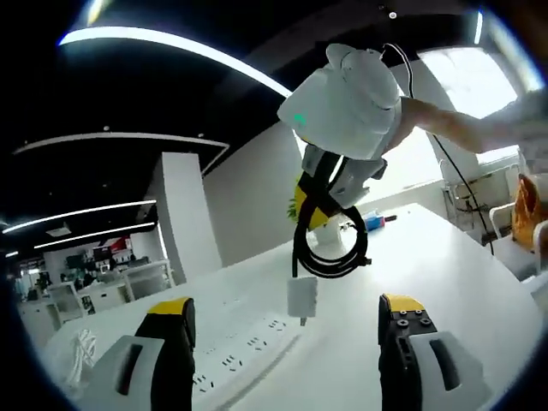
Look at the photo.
| depth to the surface at x=287, y=263 (millimeters) | 717 |
| range delta the white desk near x=428, y=265 minus the white charger near x=302, y=298 (millimeters) | 83 |
| the power strip near x=244, y=347 depth (millimeters) | 180 |
| estimated depth of the surface at x=185, y=258 (millimeters) | 2214 |
| sensor-to-surface at x=172, y=248 distance (millimeters) | 2242 |
| viewer distance to the surface at x=373, y=343 (millimeters) | 156 |
